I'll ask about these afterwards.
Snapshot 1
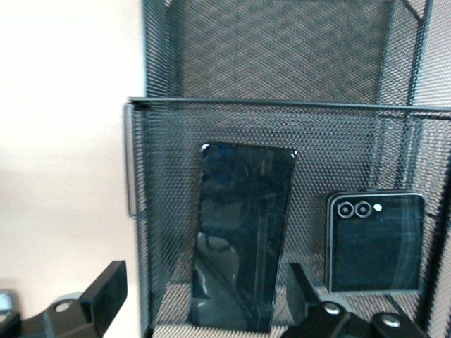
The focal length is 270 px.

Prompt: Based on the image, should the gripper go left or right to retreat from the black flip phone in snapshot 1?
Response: Left.

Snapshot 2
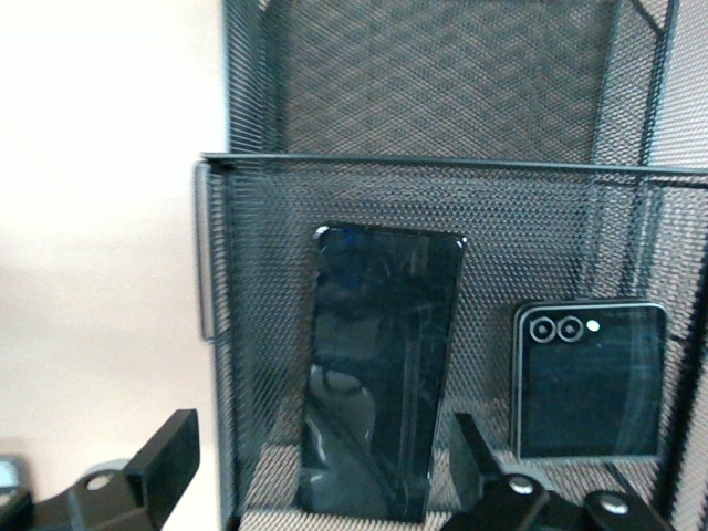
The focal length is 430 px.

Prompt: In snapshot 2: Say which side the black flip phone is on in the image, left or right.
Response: Right.

